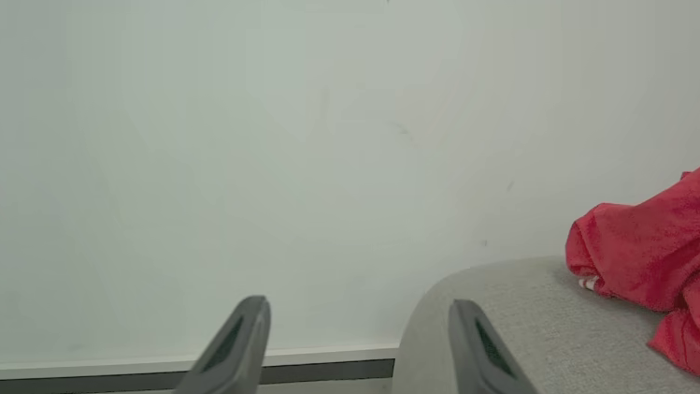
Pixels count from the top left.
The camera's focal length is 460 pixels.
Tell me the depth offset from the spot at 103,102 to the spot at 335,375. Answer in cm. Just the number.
14
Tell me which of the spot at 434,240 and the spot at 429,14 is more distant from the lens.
spot at 434,240
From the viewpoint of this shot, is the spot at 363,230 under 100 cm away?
yes
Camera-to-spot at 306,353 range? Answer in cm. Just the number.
76
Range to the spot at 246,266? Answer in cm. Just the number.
71
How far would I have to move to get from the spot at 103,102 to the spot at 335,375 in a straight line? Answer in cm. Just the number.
54
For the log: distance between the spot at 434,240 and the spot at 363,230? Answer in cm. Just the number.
11
